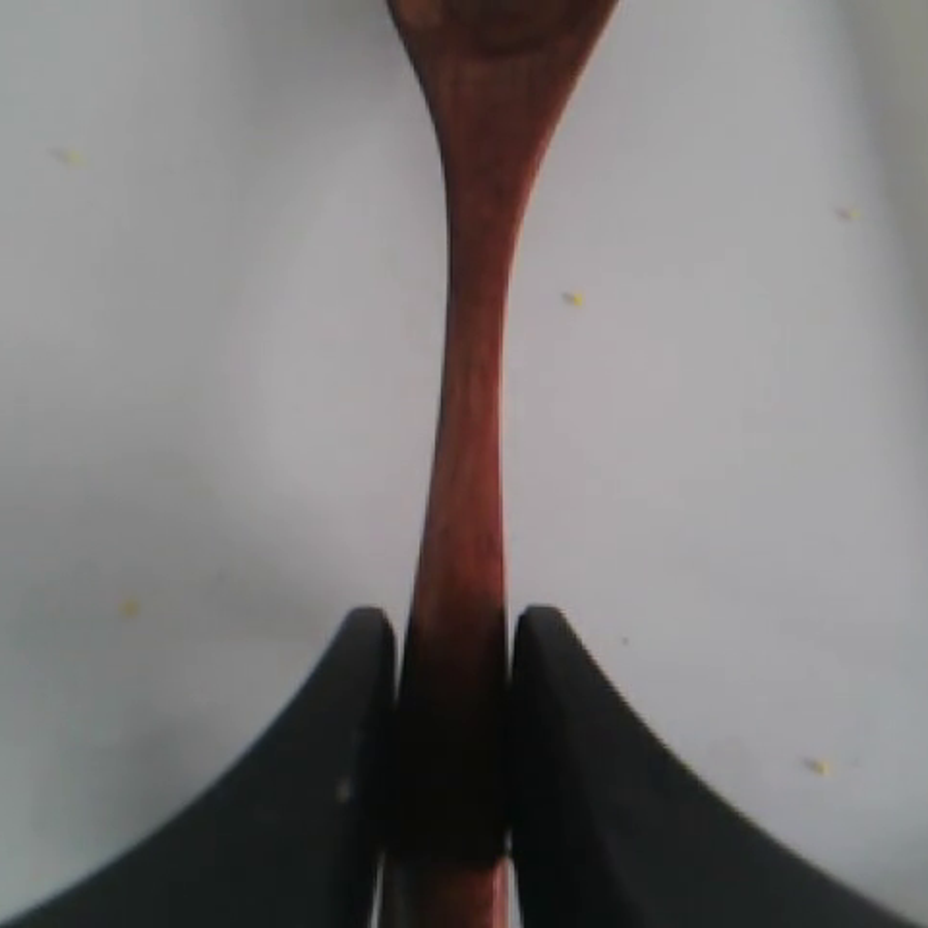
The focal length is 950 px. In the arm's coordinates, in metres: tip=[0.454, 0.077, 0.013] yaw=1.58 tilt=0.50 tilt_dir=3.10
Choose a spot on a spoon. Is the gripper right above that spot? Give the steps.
Spoon: pixel (472, 348)
Where the gripper would land: (453, 676)
Gap right in the picture ≈ 0.001 m
Gap up in the picture ≈ 0.042 m
Picture right, in the arm's axes = (cos(yaw), sin(yaw)) = (cos(1.58), sin(1.58)) = (-0.009, 1.000)
Picture up, in the arm's axes = (-sin(yaw), cos(yaw)) = (-1.000, -0.009)
Move = gap right × picture right + gap up × picture up = 0.001 × (-0.009, 1.000) + 0.042 × (-1.000, -0.009) = (-0.042, 0.001) m
New position = tip + move = (0.454, 0.077) + (-0.042, 0.001) = (0.412, 0.078) m
Length of the move = √((-0.042)² + 0.001²) = 0.042 m
Lined up (within 0.02 m)? 0.042 ≥ 0.02, so no
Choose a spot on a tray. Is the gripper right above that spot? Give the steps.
Tray: pixel (134, 387)
Where the gripper would land: (453, 676)
Gap right in the picture ≈ -0.049 m
Gap up in the picture ≈ 0.039 m
Picture right, in the arm's axes = (cos(yaw), sin(yaw)) = (cos(1.58), sin(1.58)) = (-0.009, 1.000)
Picture up, in the arm's axes = (-sin(yaw), cos(yaw)) = (-1.000, -0.009)
Move = gap right × picture right + gap up × picture up = -0.049 × (-0.009, 1.000) + 0.039 × (-1.000, -0.009) = (-0.039, -0.049) m
New position = tip + move = (0.454, 0.077) + (-0.039, -0.049) = (0.415, 0.028) m
Length of the move = √((-0.039)² + (-0.049)²) = 0.063 m
Lined up (within 0.02 m)? 0.063 ≥ 0.02, so no
